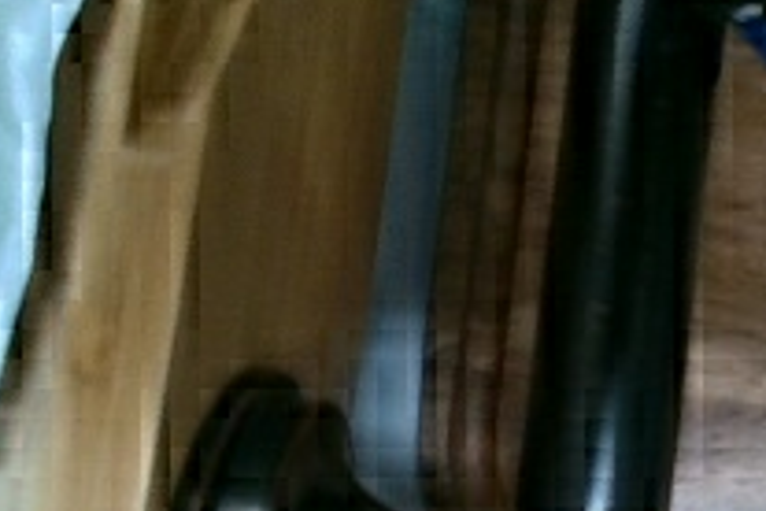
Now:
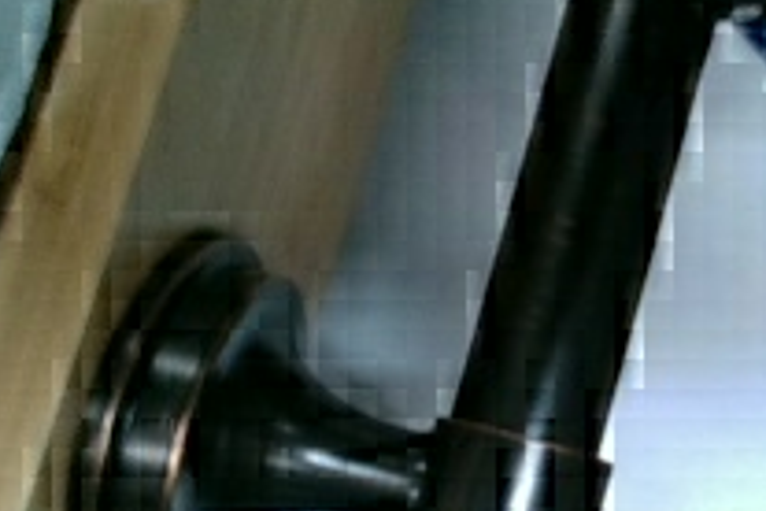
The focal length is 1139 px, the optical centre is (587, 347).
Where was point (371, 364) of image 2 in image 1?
out of view
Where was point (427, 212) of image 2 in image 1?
out of view
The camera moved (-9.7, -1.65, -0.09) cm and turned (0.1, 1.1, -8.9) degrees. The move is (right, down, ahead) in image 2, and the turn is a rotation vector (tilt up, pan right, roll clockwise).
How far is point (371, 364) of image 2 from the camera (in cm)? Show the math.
In image 1: out of view, so can't triangulate
Estimated depth ≈ 24.1 cm
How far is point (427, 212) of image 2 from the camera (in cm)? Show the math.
In image 1: out of view, so can't triangulate
Estimated depth ≈ 24.4 cm
